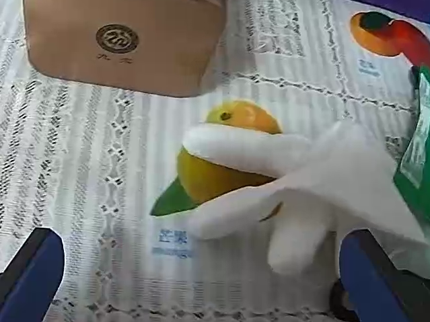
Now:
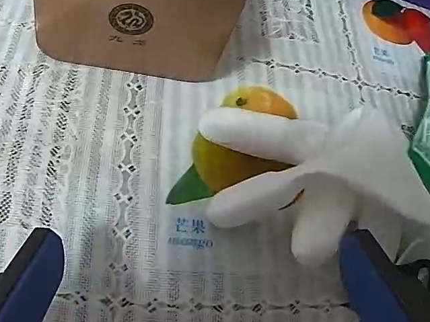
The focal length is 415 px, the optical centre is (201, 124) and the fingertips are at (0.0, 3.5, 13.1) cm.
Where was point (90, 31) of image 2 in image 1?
[79, 50]
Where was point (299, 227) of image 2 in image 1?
[276, 239]
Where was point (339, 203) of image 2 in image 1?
[318, 215]
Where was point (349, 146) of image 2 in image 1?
[332, 159]
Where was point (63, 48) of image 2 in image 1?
[54, 66]
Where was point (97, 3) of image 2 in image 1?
[84, 23]
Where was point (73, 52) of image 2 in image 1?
[63, 69]
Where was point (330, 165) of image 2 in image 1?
[312, 177]
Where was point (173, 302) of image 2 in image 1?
[156, 308]
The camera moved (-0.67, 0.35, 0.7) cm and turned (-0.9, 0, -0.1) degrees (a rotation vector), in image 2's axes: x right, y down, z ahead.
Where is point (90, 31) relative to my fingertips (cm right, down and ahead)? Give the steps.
Same point in image 1: (79, 50)
Lens distortion: too large to triangulate
Estimated depth ~ 16.1 cm
Right of the camera ~ -4.5 cm
Down from the camera ~ -3.8 cm
From the fingertips = (right, down, depth) - fingertips = (-4.5, -3.8, 16.1) - (0.0, 3.5, 13.1) = (-4.5, -7.3, 3.0) cm
Between the fingers? no
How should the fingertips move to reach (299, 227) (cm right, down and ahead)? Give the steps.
Same point in image 1: (276, 239)
Lens distortion: small
With the camera's turn undone = (276, 239) rotated by (0.9, 0, 0.1) degrees = (275, 232)
Disparity in x = 275 - 299 = -24 px
Pixels from centre = 275 - 201 = 74 px
Depth = (focal length * move right - pixels from centre * move ahead) / disparity = (415 * (-0.67) - 74 * 0.7) / (-24) = (-278.05 - 51.8) / (-24) = -329.85 / (-24) = 13.7 cm
Right of the camera ~ 3.4 cm
Down from the camera ~ 3.6 cm
From the fingertips = (right, down, depth) - fingertips = (3.4, 3.6, 13.7) - (0.0, 3.5, 13.1) = (3.4, 0.1, 0.6) cm
Between the fingers? maybe
